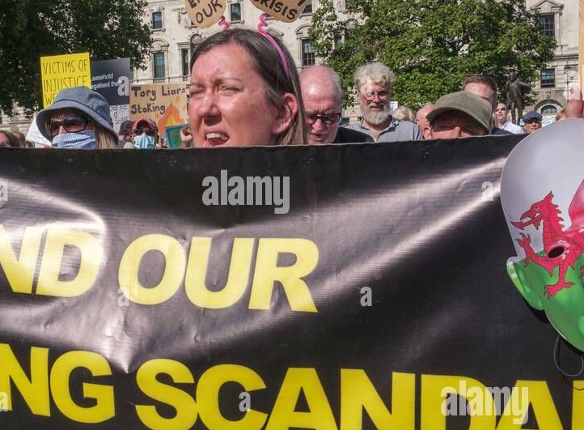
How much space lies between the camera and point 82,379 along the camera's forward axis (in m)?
2.09

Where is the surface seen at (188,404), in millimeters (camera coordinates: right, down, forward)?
(-258, 470, 2012)

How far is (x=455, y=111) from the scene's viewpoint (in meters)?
4.67

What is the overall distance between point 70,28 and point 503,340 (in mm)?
37593

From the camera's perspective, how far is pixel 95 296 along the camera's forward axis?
211cm

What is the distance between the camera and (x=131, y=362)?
6.73 feet

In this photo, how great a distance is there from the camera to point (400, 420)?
191cm

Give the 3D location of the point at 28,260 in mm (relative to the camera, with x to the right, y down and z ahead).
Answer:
(-716, 123, 2186)

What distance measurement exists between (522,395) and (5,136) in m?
6.32

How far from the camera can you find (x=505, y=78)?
1651 inches

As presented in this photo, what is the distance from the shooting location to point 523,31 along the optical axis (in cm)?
4142

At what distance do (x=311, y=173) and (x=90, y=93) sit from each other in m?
3.20

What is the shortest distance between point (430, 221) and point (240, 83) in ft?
2.35

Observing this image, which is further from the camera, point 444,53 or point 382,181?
point 444,53

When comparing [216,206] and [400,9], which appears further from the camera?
[400,9]

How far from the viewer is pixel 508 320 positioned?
1.91 m

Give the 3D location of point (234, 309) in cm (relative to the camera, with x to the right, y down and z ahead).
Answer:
(-14, 24, 202)

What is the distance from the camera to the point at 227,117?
2327mm

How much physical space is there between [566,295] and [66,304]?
124 cm

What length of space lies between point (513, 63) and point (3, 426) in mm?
41543

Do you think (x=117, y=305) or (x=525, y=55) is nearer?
(x=117, y=305)
